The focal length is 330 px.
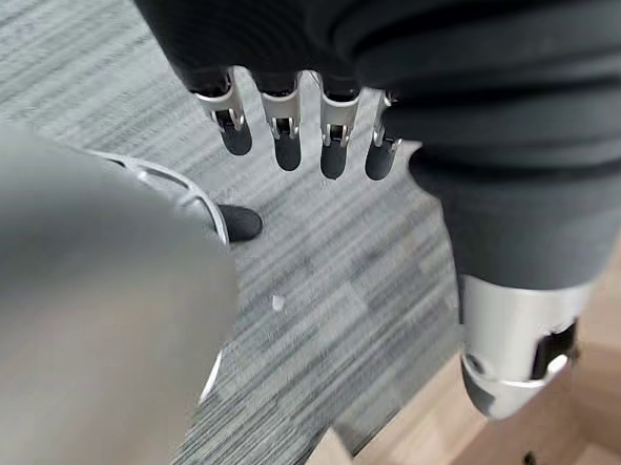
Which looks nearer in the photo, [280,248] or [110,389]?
[110,389]

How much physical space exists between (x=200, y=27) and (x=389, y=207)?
2.078ft

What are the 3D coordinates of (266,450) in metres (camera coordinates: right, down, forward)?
(-0.081, 0.399, 0.573)

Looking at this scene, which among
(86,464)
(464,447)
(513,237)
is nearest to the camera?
(513,237)

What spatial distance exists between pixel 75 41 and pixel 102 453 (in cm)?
70.4

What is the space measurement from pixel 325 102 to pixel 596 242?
4.50 inches

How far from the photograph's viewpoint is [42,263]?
4.16 inches

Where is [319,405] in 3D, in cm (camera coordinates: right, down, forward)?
(1.8, 33.0, 60.3)

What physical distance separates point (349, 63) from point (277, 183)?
0.576m

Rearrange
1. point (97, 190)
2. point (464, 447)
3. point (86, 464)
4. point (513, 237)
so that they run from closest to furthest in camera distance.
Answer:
point (513, 237) < point (86, 464) < point (97, 190) < point (464, 447)

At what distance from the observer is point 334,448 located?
1.761 ft

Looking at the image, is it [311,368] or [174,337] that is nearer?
[174,337]

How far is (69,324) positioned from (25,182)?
5.1 cm

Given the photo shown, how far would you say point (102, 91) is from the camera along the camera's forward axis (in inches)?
23.00

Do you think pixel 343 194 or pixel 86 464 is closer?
pixel 86 464

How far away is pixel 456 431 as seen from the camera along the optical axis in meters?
0.592

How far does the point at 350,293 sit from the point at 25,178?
57.4cm

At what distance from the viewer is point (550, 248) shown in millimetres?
63

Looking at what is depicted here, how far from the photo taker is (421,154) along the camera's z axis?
0.230ft

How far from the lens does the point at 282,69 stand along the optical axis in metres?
0.083

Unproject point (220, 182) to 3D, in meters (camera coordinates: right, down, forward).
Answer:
(-0.165, -0.092, 0.610)

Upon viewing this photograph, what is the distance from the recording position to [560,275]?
0.069m

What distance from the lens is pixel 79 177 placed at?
0.421 ft
